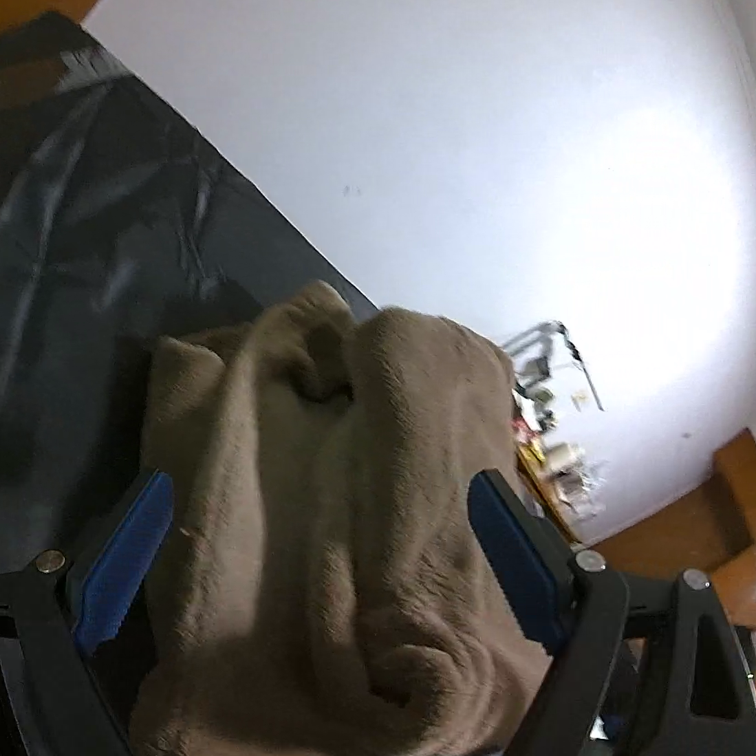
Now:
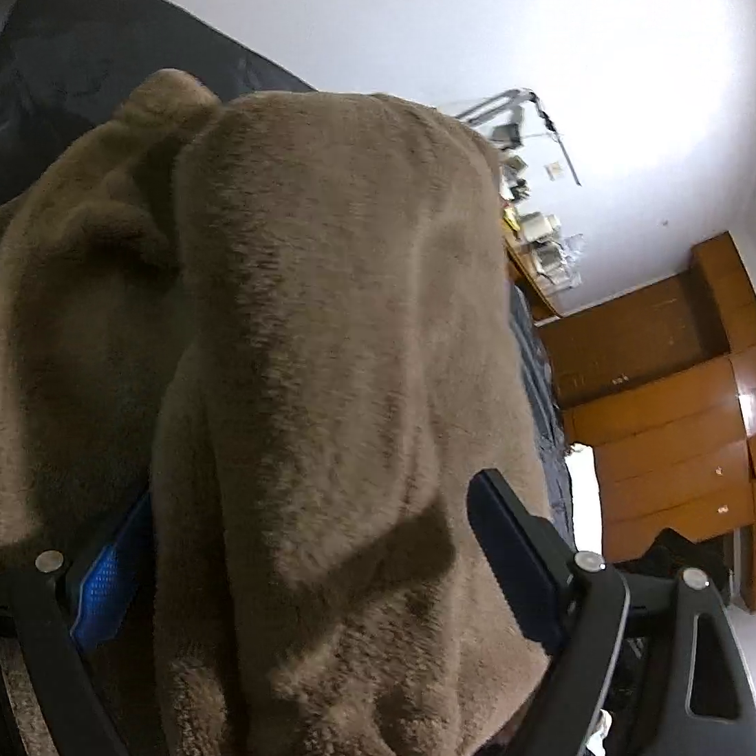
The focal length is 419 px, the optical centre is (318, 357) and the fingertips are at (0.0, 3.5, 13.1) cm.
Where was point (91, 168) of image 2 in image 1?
[284, 326]
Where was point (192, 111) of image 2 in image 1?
[337, 311]
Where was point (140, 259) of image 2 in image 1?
[303, 390]
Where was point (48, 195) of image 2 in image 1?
[266, 328]
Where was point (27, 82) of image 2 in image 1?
[220, 257]
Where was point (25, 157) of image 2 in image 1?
[224, 308]
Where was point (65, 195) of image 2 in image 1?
[274, 333]
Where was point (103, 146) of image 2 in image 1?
[288, 316]
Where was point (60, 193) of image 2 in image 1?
[272, 331]
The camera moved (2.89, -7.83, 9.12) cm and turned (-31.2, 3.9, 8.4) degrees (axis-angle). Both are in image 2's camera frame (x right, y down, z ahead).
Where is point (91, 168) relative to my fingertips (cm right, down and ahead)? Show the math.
Same point in image 1: (284, 326)
Lens distortion: too large to triangulate
Depth ≈ 12.2 cm
Right of the camera ≈ -8.1 cm
Down from the camera ≈ -6.7 cm
Offset = (right, down, depth) − fingertips = (-8.1, -6.7, 12.2) − (0.0, 3.5, 13.1) = (-8.1, -10.2, -0.9) cm
Between the fingers? no
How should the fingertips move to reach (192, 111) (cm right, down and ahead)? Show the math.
Same point in image 1: (337, 311)
Lens distortion: too large to triangulate
Depth ≈ 13.5 cm
Right of the camera ≈ -4.8 cm
Down from the camera ≈ -9.4 cm
Offset = (right, down, depth) − fingertips = (-4.8, -9.4, 13.5) − (0.0, 3.5, 13.1) = (-4.8, -12.9, 0.4) cm
Between the fingers? no
